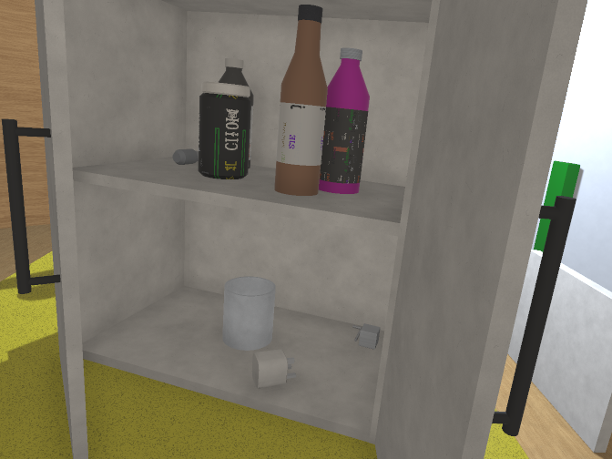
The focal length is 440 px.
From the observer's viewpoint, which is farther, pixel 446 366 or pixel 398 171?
pixel 398 171

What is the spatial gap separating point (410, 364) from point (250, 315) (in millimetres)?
343

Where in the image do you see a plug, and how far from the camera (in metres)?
(186, 157), 0.732 metres

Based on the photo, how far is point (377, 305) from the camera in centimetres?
79.8

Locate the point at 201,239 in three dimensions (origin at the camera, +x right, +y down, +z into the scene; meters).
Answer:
(-0.209, 0.020, 0.896)

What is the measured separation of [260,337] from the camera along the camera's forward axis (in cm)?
71.3

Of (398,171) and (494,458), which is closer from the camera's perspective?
(494,458)

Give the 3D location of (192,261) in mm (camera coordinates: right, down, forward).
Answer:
(-232, 67, 916)

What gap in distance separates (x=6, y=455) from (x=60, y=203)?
302mm

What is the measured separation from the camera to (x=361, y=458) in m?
0.522

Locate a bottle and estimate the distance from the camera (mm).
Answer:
(344,127), 589 mm

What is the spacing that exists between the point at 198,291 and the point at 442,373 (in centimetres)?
67.8

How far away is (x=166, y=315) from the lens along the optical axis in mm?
805

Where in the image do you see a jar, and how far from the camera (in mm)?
(224, 130), 619 mm

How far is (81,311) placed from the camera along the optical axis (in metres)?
0.687

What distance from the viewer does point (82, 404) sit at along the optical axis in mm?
477

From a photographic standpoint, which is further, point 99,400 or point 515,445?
point 99,400

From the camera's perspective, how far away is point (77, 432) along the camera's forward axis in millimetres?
483

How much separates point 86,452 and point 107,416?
75mm

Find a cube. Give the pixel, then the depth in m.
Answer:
(369, 336), 0.736 m

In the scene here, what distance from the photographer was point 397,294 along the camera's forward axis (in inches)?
19.12
